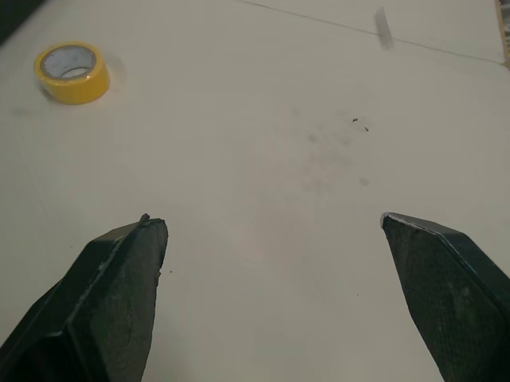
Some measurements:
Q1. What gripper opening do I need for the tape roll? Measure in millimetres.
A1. approximately 46 mm

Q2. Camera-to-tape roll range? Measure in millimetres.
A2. approximately 245 mm

